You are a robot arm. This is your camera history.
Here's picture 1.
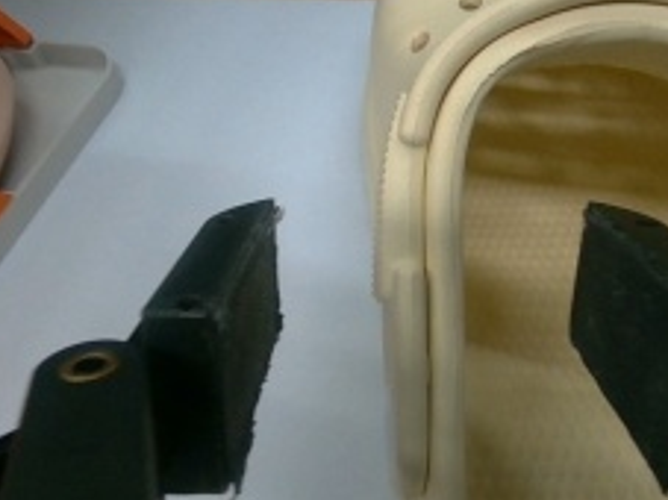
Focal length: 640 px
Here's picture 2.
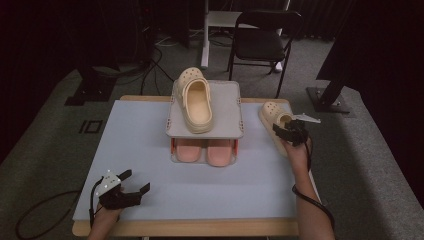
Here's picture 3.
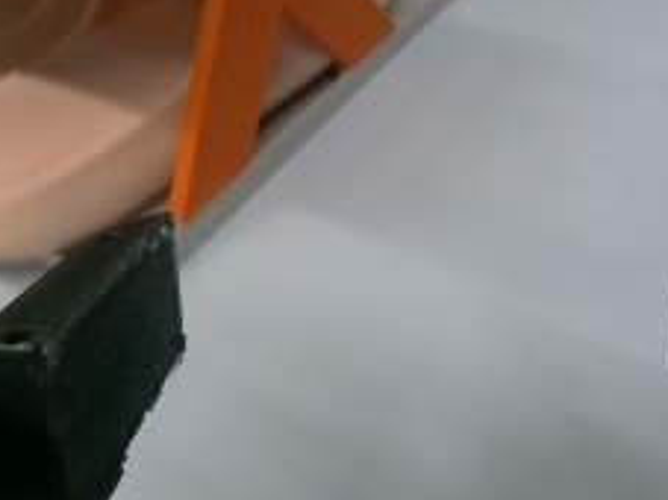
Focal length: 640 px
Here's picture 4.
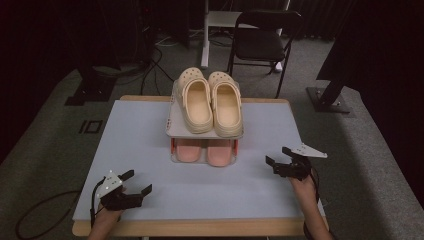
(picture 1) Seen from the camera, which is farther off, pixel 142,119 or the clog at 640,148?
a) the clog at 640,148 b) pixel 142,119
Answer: b) pixel 142,119
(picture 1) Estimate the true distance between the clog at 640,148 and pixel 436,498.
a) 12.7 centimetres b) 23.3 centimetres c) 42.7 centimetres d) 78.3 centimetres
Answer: a) 12.7 centimetres
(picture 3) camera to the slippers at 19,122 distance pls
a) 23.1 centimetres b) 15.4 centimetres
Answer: a) 23.1 centimetres
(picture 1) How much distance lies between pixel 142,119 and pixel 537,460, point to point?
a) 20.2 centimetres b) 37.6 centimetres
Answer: a) 20.2 centimetres
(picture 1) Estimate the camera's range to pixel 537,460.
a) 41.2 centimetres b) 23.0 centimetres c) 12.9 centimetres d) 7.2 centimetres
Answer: c) 12.9 centimetres
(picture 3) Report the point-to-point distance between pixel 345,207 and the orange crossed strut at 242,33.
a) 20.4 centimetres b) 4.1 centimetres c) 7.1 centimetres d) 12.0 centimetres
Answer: c) 7.1 centimetres
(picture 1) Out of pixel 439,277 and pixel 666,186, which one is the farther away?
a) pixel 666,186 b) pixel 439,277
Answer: a) pixel 666,186
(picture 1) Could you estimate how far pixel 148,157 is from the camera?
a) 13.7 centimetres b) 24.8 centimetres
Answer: b) 24.8 centimetres
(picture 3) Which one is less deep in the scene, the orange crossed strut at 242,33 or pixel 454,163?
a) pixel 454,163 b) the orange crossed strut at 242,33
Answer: b) the orange crossed strut at 242,33
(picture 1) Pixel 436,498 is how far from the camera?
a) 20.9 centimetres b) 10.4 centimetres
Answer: b) 10.4 centimetres
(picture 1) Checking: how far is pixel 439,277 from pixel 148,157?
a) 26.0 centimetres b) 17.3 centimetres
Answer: b) 17.3 centimetres
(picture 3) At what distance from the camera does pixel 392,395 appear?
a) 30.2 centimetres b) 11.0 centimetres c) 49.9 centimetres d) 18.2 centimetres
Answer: d) 18.2 centimetres
